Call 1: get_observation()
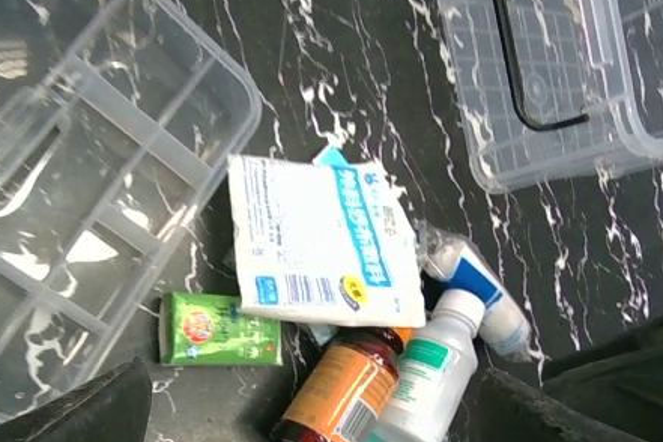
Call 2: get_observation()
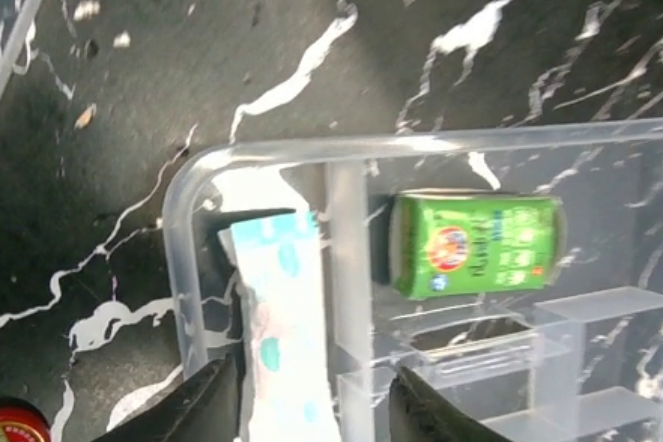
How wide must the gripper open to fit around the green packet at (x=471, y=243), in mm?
35 mm.
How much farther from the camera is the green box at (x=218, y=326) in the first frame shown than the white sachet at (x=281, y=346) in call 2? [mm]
89 mm.
